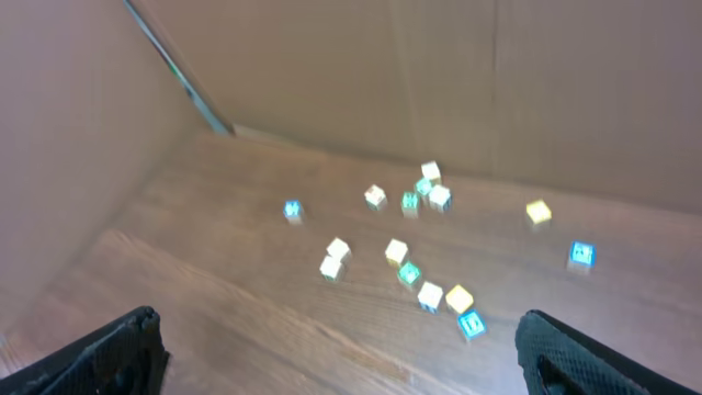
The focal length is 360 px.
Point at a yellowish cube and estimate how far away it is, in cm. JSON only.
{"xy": [459, 300], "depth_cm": 53.1}
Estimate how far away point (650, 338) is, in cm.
45.9
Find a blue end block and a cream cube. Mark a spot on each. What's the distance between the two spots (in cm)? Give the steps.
Blue end block: at (472, 324), depth ~ 50.6 cm
Cream cube: at (430, 295), depth ~ 54.9 cm
Offset in the image plane ~ 5.8 cm
Depth offset = 54.9 - 50.6 = 4.3 cm
Distance = sqrt(offset in the image plane**2 + depth offset**2) = sqrt(5.8**2 + 4.3**2) = 7.2 cm
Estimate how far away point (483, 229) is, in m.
0.624
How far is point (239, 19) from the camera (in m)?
0.705
